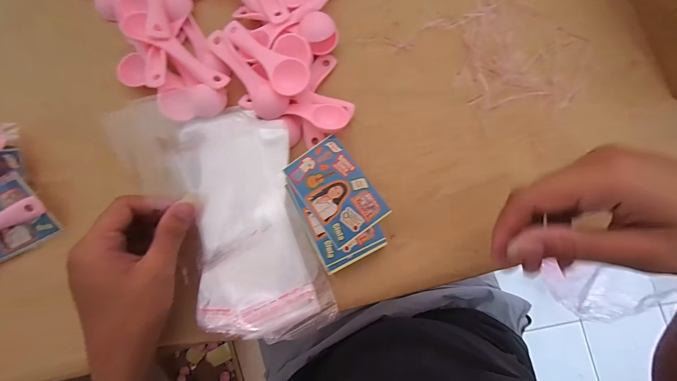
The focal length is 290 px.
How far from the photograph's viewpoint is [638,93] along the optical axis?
0.963ft

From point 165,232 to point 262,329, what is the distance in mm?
117

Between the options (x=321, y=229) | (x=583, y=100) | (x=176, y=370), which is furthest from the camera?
(x=176, y=370)

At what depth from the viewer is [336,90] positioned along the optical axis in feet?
0.983

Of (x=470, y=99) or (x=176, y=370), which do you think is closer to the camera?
(x=470, y=99)

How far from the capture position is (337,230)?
0.262 m

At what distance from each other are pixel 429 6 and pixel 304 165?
21.6cm

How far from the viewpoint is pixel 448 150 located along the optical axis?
0.947 feet

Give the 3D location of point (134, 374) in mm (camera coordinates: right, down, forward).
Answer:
(-157, 142, 225)

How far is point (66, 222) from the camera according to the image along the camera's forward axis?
301 mm

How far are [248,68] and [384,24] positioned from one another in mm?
150

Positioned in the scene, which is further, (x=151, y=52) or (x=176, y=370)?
(x=176, y=370)

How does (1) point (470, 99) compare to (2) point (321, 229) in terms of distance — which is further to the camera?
(1) point (470, 99)

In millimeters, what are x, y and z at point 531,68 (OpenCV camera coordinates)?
(195, -124, 294)

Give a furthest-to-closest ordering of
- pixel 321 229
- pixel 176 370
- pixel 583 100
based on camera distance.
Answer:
pixel 176 370 → pixel 583 100 → pixel 321 229

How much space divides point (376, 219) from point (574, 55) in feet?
0.866

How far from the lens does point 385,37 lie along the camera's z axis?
1.009ft

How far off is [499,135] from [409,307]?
260 millimetres

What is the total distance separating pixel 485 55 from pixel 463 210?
0.530 ft

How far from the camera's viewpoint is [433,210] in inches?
11.19

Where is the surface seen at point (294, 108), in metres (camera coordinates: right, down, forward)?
(-0.043, -0.079, 0.283)

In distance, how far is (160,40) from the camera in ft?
0.905

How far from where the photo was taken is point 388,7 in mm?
310
